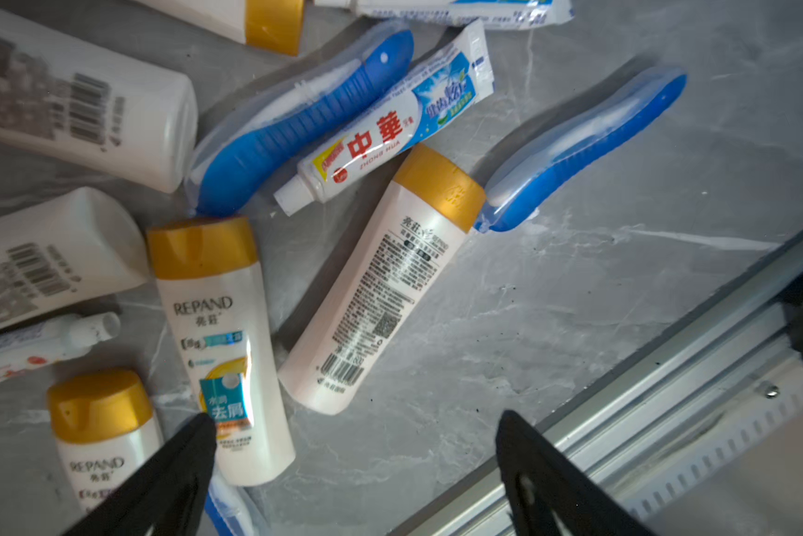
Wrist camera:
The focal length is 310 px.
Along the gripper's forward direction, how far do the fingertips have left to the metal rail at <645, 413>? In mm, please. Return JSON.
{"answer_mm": 85}
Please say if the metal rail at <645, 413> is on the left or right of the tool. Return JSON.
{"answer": "right"}
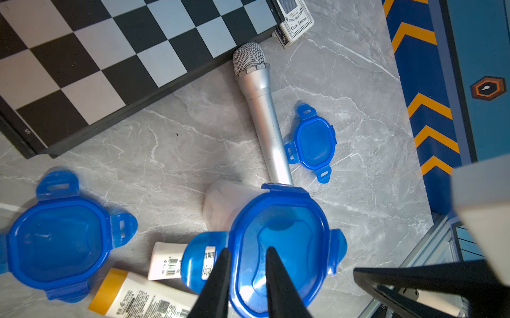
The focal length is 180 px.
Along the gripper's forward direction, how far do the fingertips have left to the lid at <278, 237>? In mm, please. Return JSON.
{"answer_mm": 23}
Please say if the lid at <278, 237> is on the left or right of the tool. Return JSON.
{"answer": "right"}
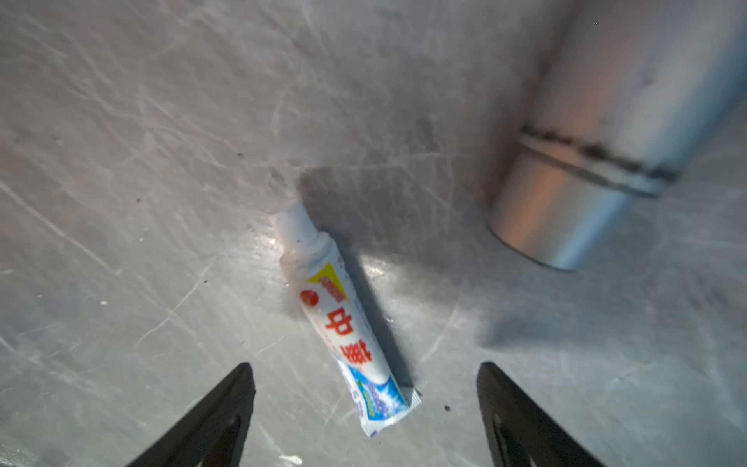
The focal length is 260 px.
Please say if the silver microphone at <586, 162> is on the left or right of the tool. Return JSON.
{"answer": "right"}
